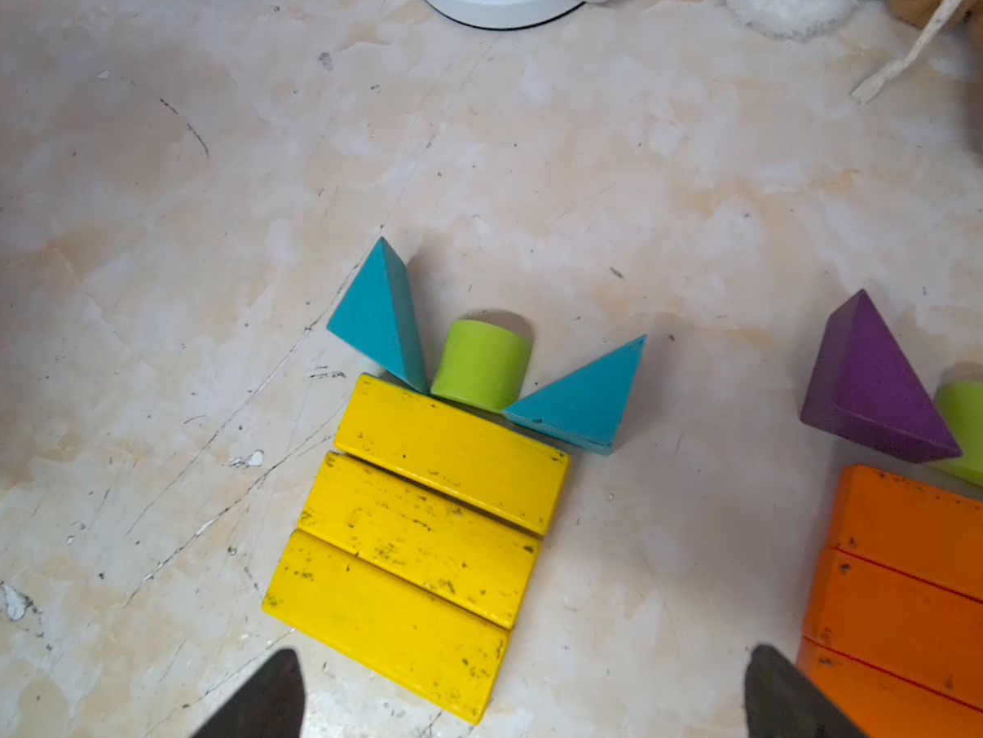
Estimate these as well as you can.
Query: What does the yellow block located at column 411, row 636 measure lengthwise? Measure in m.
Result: 0.089m end to end.
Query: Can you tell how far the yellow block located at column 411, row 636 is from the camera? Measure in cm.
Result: Close to 19.6cm.
